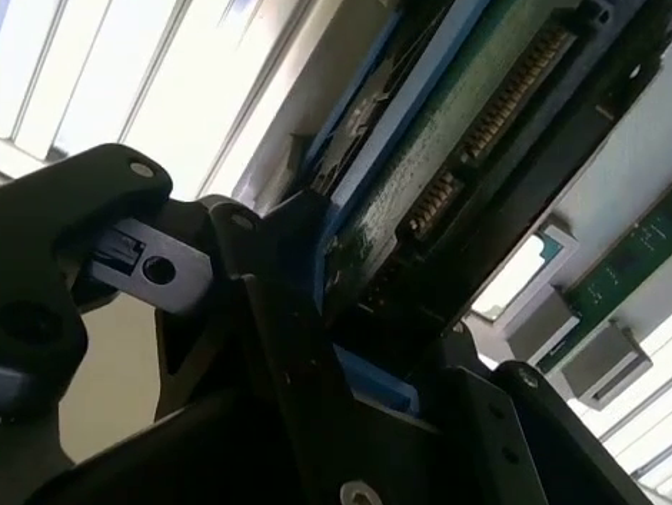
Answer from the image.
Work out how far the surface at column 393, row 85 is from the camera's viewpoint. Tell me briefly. The surface at column 393, row 85 lies at roughly 16.2 cm from the camera.
